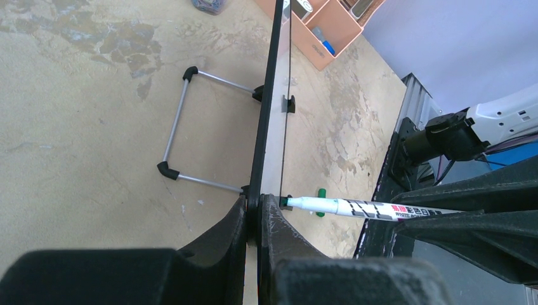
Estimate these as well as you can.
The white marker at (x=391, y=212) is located 8 centimetres from the end effector's fingertips.
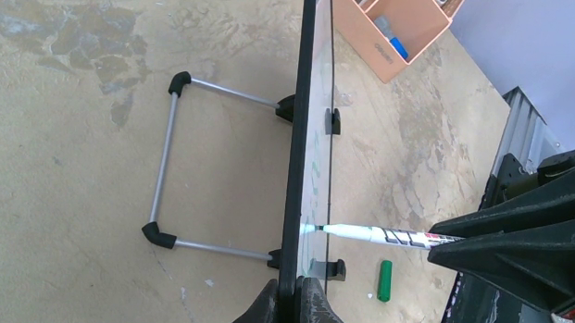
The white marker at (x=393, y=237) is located 11 centimetres from the end effector's fingertips.
